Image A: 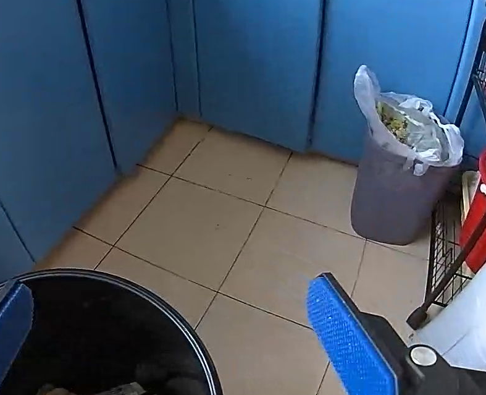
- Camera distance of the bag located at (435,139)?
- 77.4 centimetres
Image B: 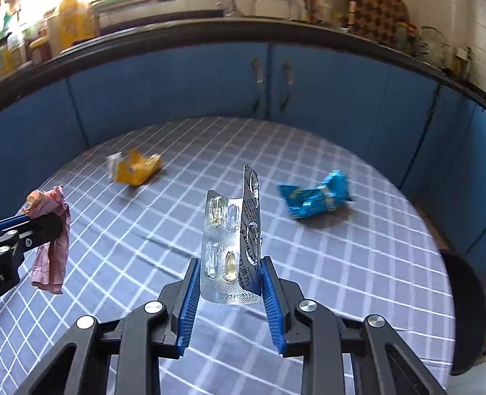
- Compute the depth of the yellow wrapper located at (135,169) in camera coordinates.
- 26.8 centimetres
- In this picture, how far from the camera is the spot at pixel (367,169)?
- 30.6 centimetres
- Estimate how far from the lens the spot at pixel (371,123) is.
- 57.7 centimetres
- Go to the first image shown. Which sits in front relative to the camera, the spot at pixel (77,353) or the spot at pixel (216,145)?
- the spot at pixel (77,353)
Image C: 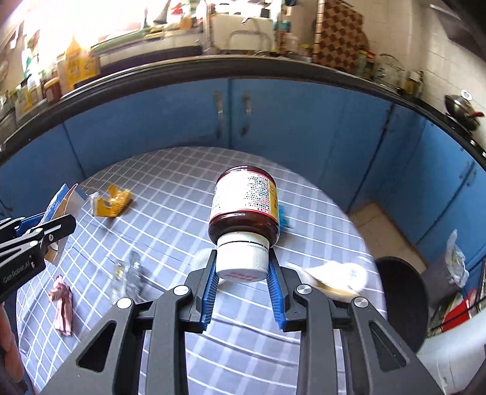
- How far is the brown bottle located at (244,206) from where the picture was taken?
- 10.4 centimetres
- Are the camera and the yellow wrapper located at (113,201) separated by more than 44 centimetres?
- no
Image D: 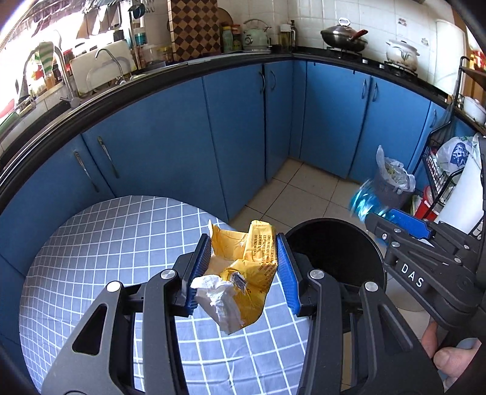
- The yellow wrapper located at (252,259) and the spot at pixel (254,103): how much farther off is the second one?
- 64.6 centimetres
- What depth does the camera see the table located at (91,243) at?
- 24.4 centimetres
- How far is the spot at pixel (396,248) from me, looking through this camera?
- 8.5 centimetres
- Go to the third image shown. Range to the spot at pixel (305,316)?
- 6.3 centimetres
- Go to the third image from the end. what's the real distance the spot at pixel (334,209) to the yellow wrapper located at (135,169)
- 24.7 centimetres
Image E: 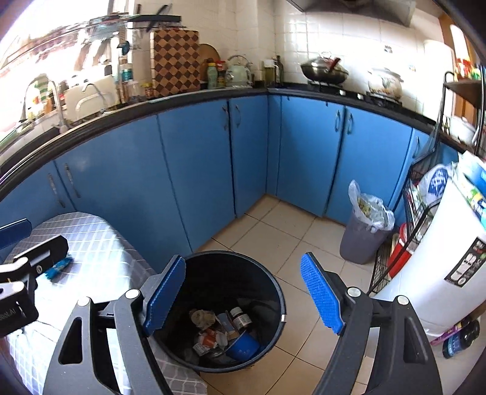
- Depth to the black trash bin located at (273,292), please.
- 29.3 centimetres
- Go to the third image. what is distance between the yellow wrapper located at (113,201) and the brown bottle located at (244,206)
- 24.8 centimetres
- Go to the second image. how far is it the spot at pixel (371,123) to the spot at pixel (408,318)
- 58.3 centimetres
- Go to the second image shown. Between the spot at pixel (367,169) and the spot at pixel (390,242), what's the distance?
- 13.0 centimetres
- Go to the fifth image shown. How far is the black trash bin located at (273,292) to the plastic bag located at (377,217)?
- 73.6 centimetres
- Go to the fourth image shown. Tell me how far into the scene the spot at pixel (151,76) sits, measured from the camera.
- 35.9 centimetres
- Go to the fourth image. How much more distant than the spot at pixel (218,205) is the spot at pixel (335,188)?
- 30.8 centimetres
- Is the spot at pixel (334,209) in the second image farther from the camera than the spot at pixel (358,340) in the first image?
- yes
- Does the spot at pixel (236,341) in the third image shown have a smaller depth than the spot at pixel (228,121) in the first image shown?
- yes
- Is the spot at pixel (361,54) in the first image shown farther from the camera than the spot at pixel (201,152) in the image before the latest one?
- yes
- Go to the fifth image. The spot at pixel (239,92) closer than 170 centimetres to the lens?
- yes
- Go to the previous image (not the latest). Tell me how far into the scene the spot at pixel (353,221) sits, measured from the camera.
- 94.5 centimetres
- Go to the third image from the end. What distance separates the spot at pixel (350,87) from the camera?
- 46.0 centimetres
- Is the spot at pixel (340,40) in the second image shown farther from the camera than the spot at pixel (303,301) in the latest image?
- no
